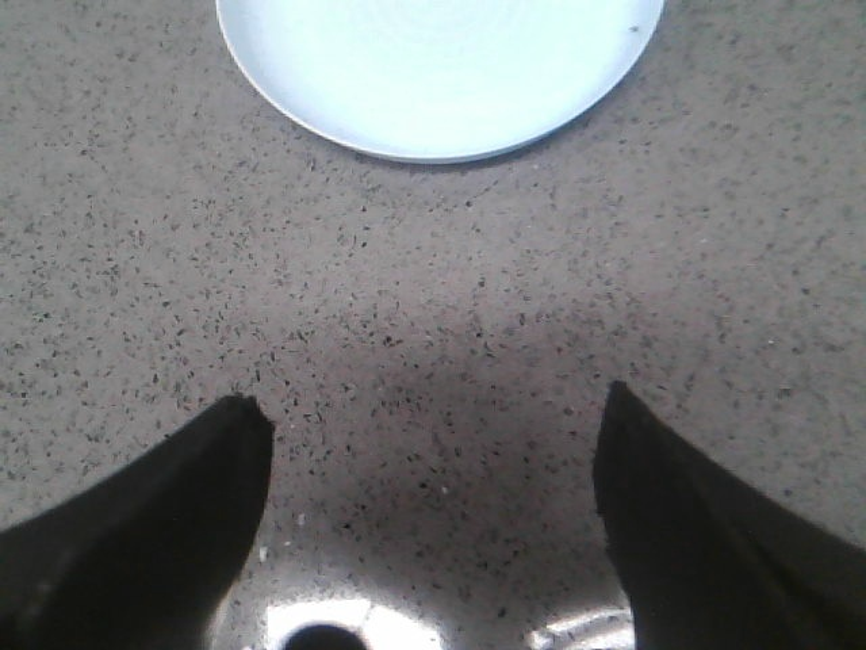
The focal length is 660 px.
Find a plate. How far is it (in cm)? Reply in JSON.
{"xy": [398, 80], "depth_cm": 27.7}
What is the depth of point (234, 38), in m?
0.268
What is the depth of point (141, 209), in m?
0.267
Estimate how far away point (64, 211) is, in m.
0.269
